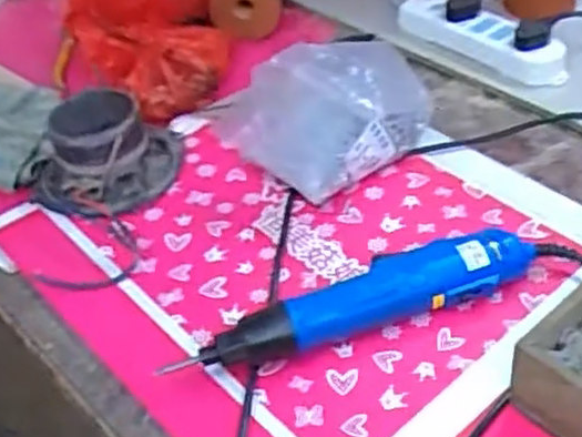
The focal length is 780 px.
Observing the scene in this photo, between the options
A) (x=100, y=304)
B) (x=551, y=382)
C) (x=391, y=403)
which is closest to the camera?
(x=551, y=382)

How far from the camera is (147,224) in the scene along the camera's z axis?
2.228 ft

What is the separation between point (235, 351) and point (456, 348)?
0.498 ft

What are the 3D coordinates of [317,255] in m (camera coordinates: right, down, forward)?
(0.022, 0.030, 0.629)

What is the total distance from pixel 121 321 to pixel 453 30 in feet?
1.513

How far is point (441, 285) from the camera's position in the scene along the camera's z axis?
547 mm

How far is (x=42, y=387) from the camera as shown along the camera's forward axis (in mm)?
1448

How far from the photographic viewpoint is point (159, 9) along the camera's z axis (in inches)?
34.69

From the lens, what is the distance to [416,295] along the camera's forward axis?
21.70 inches

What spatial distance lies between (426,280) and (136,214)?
0.272 m

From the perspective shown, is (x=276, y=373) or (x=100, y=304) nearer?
(x=276, y=373)

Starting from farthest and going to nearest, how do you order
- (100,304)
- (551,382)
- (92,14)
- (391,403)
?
(92,14)
(100,304)
(391,403)
(551,382)

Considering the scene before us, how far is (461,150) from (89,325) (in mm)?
354

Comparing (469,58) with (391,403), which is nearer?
(391,403)

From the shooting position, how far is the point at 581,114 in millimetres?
714

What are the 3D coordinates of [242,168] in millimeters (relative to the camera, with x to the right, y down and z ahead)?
(-44, -46, 718)

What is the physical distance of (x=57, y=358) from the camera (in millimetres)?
590

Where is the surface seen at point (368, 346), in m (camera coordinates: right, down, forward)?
(0.055, 0.091, 0.553)

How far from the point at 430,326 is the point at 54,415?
1.054 metres

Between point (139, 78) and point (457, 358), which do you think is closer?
point (457, 358)

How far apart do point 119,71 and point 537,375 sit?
0.518m

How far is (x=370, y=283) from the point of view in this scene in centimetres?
54.4

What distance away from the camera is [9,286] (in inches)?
25.67
